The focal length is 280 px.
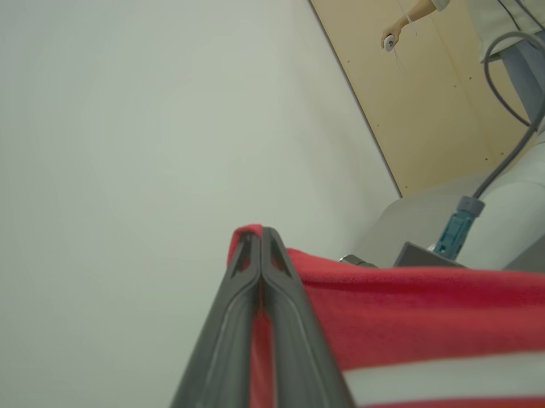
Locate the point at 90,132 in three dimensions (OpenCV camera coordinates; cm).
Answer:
(-46.1, -18.3, 68.3)

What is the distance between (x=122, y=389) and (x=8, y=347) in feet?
0.79

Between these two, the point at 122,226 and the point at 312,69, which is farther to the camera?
the point at 312,69

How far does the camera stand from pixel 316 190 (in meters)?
1.28

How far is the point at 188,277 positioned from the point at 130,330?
0.620ft

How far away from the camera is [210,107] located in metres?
0.98

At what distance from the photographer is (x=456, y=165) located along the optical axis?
1.60m

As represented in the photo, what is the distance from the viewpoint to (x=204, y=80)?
1.00 meters

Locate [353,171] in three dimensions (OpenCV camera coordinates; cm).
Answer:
(45.9, -18.5, 157.7)

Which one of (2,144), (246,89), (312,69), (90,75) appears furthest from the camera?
(312,69)

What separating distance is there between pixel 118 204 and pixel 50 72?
368mm

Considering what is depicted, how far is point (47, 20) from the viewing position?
0.68m

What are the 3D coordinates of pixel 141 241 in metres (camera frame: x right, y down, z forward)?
(-0.335, 0.095, 0.691)

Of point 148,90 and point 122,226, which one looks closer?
point 122,226

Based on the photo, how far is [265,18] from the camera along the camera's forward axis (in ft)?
4.67

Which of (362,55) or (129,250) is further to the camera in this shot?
(362,55)

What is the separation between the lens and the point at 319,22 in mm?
1800

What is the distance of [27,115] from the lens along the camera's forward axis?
1.960 feet

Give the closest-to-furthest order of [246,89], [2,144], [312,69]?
[2,144], [246,89], [312,69]

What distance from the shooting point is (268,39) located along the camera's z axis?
4.507 feet

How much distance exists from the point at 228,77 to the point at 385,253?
0.92 metres

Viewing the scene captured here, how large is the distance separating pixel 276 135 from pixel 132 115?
587 mm

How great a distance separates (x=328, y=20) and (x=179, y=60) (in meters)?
1.22
